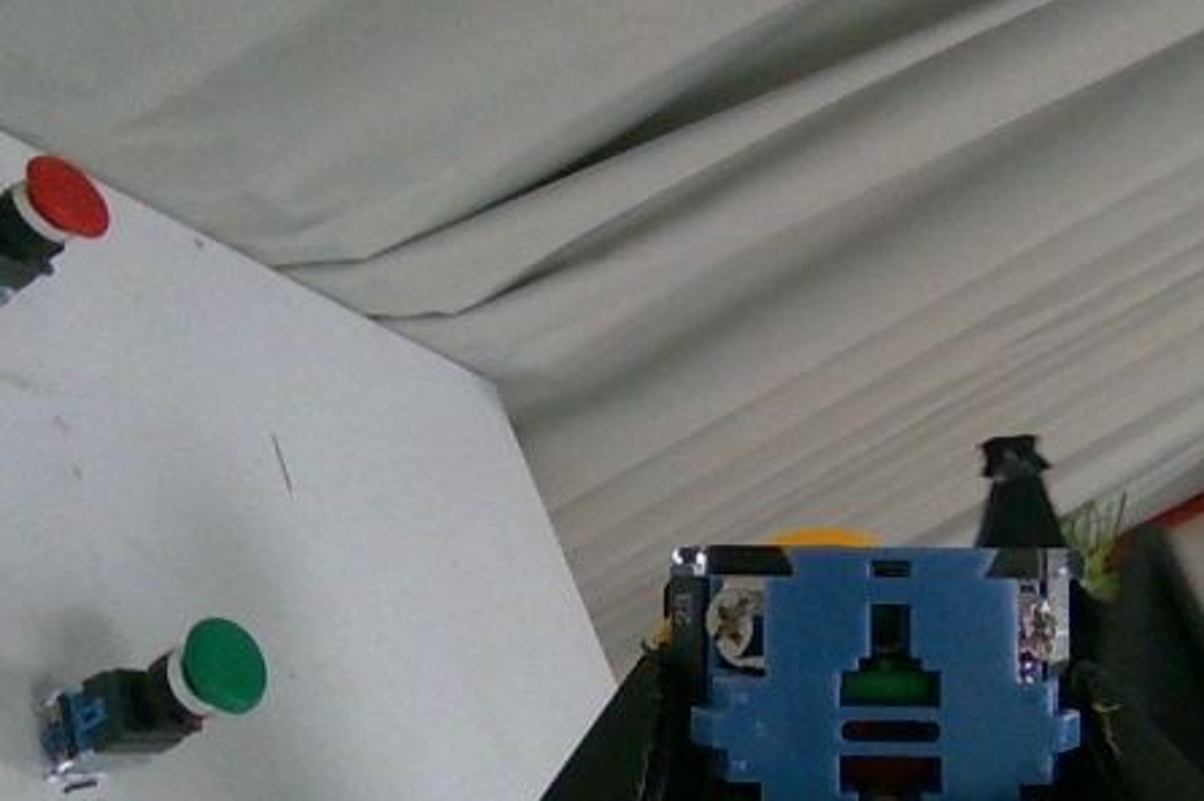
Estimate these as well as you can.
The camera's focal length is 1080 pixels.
Input: I'm curious how wide the green button at (225,670) is.
1) 0.072 m
2) 0.051 m
3) 0.100 m
4) 0.037 m
Output: 4) 0.037 m
